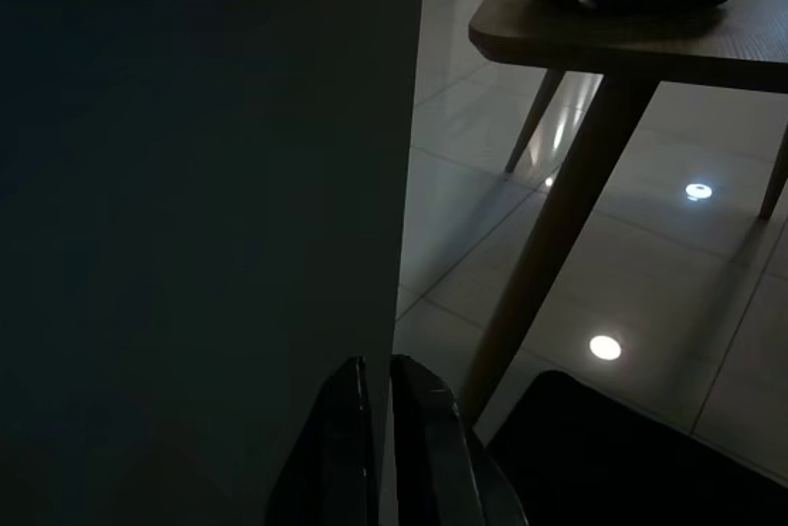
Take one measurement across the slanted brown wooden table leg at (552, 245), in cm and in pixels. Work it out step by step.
True span ~ 4.7 cm
Edge pixels: (530, 234), (568, 254)
Span in the image = sqrt((568 - 530)**2 + (254 - 234)**2) = 43 px
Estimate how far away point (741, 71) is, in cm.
40.6
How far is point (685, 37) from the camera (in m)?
0.436
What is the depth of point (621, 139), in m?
0.550
